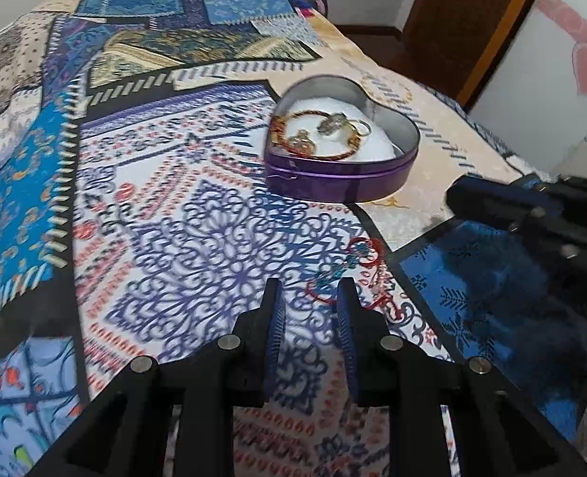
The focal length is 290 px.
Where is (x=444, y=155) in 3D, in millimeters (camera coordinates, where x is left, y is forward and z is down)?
(-117, 200, -63)

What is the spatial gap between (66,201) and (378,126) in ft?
0.719

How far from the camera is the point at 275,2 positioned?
1.630 feet

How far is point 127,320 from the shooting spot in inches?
4.84

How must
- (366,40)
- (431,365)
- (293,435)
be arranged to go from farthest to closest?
(366,40), (293,435), (431,365)

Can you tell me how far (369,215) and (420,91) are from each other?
185 mm

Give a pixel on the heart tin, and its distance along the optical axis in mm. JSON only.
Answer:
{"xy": [342, 174], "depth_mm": 160}

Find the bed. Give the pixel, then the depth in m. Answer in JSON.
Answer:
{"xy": [197, 250], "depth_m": 0.155}

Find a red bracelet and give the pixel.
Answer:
[361, 262]

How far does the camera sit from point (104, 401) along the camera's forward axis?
5.4 cm

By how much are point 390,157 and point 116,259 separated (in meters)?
0.174

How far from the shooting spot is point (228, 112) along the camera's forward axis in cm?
21.2

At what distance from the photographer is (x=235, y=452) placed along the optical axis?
9.1 cm

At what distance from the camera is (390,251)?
0.160 m

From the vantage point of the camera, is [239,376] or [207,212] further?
[207,212]

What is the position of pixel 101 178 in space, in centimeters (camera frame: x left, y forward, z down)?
(13.1, 16.4, -3.8)

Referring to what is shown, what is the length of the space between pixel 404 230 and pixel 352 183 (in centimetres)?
4.2

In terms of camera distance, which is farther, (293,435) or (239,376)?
(293,435)

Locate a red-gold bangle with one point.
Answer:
[312,136]

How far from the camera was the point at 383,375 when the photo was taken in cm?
7.1

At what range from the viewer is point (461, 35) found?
1.254m
